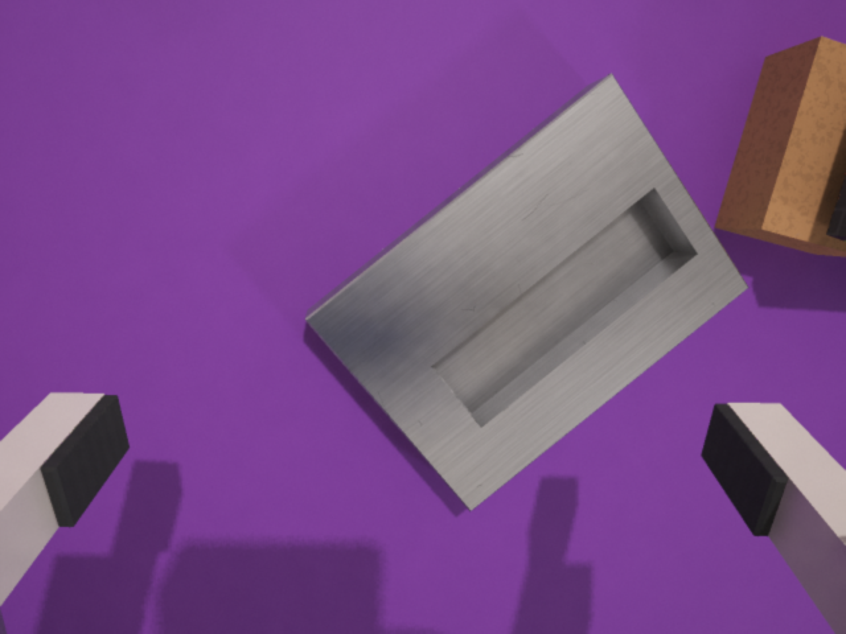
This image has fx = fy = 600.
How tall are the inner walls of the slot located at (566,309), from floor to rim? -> 1.1 cm.
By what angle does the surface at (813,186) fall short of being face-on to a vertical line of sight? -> 0°.
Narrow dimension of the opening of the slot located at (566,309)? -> 2.1 cm.
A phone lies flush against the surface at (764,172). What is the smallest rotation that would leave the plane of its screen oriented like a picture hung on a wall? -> 0°.
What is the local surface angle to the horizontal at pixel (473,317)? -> 0°.
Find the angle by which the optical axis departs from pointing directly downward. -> 13°.
